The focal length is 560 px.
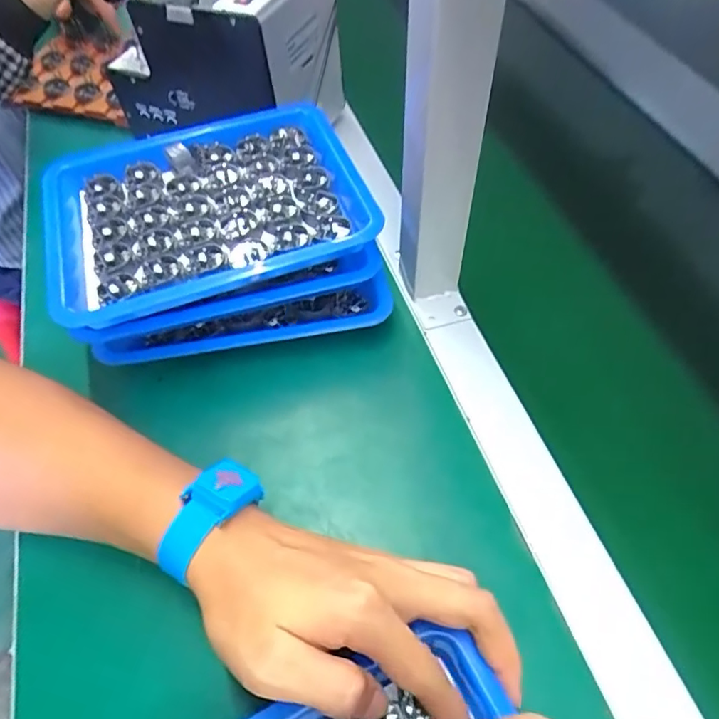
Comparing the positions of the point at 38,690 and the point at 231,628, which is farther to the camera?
the point at 38,690

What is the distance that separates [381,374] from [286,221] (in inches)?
5.01

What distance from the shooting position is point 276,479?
1.176 feet

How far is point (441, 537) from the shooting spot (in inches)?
13.23

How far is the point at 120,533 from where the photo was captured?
30.5cm

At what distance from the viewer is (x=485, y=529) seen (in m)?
0.333

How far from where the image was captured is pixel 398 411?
15.19 inches

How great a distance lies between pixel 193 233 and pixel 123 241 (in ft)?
0.156

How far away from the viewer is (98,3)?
66.0 centimetres

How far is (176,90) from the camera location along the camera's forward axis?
0.512 meters

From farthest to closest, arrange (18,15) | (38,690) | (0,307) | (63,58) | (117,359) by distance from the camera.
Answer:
(0,307) > (63,58) > (18,15) > (117,359) > (38,690)

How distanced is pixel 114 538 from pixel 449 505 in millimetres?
195

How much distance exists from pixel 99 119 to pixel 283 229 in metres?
0.372

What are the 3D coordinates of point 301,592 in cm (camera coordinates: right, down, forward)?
(-2.6, 10.4, 24.7)

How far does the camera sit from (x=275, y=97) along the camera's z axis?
0.483 metres

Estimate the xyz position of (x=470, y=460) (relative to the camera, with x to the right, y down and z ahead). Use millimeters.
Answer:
(72, 65, 357)

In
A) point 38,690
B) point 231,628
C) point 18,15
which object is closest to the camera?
point 231,628

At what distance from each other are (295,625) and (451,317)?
0.261m

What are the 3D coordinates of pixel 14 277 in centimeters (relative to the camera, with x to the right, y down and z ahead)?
(-49.1, -11.7, 79.1)

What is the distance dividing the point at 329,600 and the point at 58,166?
0.372 metres

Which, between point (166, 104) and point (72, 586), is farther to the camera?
point (166, 104)

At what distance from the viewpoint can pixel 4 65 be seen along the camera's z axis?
1.605 ft

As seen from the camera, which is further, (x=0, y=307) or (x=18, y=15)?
(x=0, y=307)
